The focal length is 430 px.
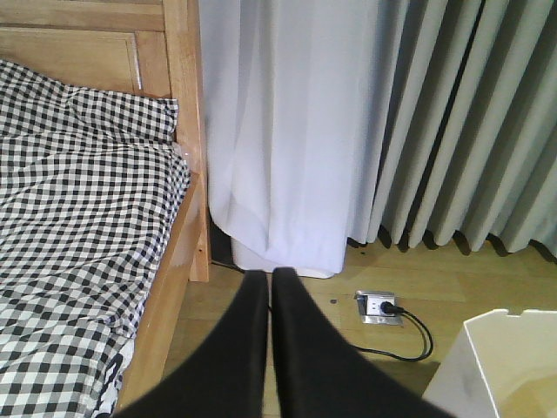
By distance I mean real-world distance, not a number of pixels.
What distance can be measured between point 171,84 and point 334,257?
0.69 meters

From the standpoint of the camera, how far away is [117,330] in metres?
0.61

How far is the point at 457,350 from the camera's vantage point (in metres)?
0.70

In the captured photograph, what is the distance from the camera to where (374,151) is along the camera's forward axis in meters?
1.27

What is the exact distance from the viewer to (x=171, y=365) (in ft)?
3.61

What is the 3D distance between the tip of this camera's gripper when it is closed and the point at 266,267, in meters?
1.25

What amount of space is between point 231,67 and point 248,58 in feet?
0.17

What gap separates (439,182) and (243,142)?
62.8cm

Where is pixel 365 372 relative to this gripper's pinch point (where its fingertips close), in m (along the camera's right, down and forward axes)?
(0.016, 0.000, -0.050)

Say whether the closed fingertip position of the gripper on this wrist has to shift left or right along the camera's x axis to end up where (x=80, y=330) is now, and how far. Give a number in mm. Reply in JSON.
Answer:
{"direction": "left", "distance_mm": 223}

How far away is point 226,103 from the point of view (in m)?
1.11

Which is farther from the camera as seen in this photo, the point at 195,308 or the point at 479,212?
the point at 479,212

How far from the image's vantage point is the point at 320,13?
38.41 inches

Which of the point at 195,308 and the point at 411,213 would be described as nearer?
the point at 195,308

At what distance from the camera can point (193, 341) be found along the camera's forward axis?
1182mm

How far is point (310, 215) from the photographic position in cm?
122.5

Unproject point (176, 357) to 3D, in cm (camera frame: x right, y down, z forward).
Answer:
(-24.3, 43.6, 113.1)

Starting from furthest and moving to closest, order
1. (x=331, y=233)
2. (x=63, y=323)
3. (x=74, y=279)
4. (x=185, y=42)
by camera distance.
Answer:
(x=331, y=233), (x=185, y=42), (x=74, y=279), (x=63, y=323)

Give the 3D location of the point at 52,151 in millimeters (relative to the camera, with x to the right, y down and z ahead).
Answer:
(-422, -75, 845)

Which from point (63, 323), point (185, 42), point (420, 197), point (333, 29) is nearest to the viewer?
point (63, 323)

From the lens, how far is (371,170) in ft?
4.28

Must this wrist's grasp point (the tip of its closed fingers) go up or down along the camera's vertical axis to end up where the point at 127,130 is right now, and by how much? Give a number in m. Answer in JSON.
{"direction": "up", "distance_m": 0.166}

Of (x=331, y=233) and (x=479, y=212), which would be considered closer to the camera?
(x=331, y=233)

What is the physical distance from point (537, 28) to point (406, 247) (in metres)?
0.78

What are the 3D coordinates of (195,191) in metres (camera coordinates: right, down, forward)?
(-0.182, 0.002, 1.063)

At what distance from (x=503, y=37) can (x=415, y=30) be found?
239 millimetres

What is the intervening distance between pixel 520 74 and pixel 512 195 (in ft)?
1.38
